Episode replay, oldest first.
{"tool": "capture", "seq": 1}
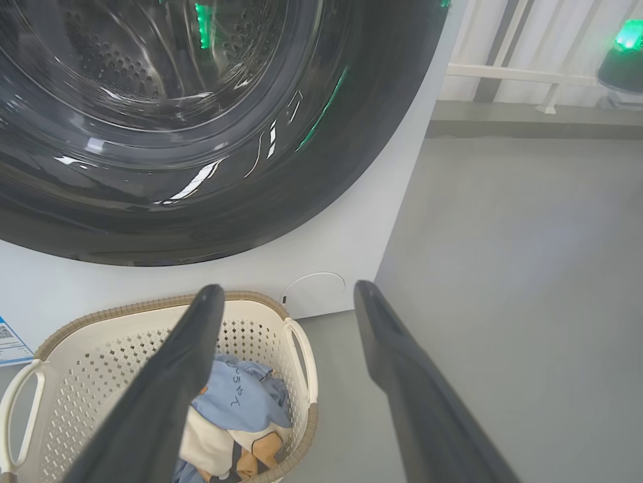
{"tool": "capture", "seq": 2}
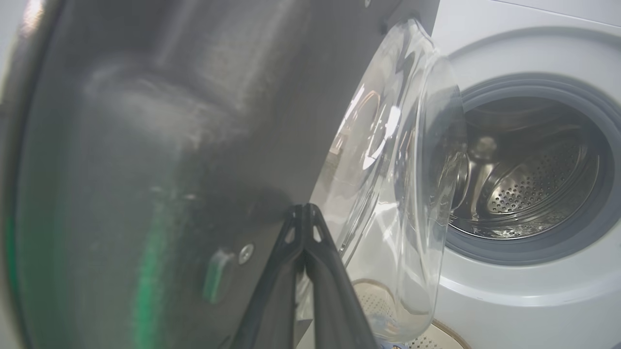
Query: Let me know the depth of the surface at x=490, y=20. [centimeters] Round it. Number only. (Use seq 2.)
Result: 33
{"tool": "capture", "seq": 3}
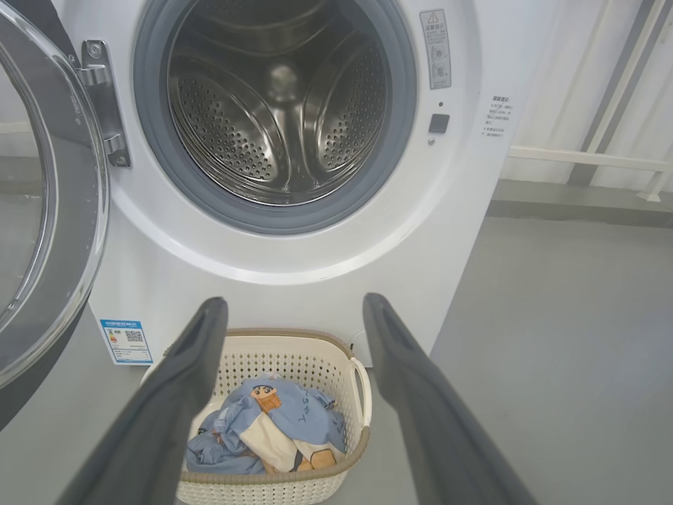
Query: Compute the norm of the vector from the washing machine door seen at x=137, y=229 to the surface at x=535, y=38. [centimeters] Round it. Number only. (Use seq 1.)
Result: 157
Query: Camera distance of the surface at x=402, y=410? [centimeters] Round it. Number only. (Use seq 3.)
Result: 8
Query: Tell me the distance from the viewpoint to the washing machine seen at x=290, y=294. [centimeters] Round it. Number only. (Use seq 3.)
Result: 52
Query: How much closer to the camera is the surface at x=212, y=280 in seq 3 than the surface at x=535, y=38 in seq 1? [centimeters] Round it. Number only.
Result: 77
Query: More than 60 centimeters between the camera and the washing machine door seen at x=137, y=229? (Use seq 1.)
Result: no
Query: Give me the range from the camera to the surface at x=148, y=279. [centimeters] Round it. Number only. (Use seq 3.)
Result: 48
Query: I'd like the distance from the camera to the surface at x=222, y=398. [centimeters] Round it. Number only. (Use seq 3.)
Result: 56
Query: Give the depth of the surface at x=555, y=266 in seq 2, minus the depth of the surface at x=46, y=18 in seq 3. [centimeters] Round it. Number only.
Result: 11
